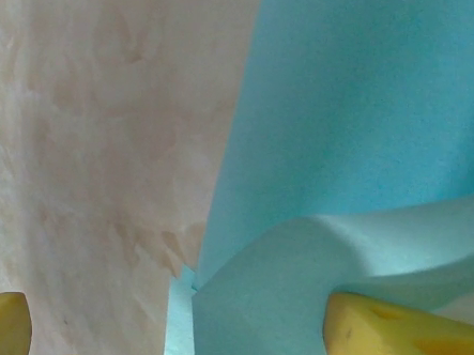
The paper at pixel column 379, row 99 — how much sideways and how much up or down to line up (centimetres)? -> Just 4.3 cm right and 4.4 cm up.
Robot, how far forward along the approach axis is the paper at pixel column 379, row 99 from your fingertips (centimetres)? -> The paper at pixel column 379, row 99 is 1.6 cm ahead.
